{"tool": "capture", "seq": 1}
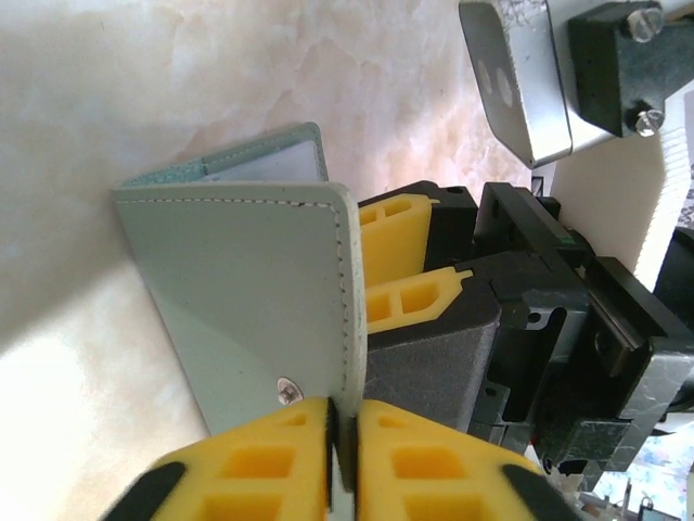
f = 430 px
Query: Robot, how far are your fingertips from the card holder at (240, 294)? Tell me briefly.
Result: I estimate 3.6 centimeters.
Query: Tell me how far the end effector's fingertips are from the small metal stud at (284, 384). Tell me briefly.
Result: The gap is 1.8 centimeters.
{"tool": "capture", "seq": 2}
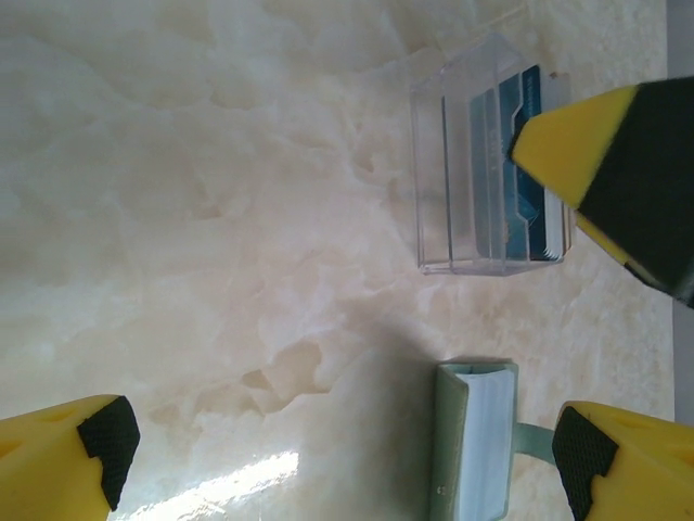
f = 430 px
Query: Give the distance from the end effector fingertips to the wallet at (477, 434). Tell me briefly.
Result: The gap is 19.2 centimeters.
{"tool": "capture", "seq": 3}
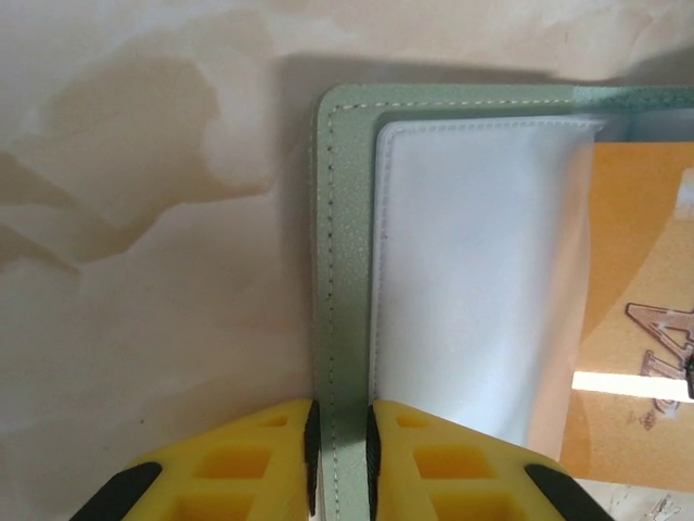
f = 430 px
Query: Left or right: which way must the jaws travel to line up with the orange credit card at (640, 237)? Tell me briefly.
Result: Right, I think.
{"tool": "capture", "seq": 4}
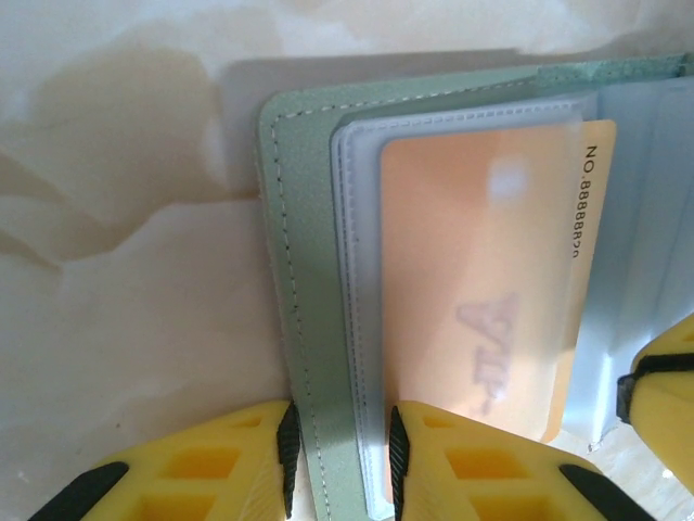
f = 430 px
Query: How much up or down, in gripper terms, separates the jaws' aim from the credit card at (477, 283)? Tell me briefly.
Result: 2.9 centimeters up in the wrist view.
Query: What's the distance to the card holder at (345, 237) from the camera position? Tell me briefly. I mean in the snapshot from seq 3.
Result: About 7.9 centimeters.
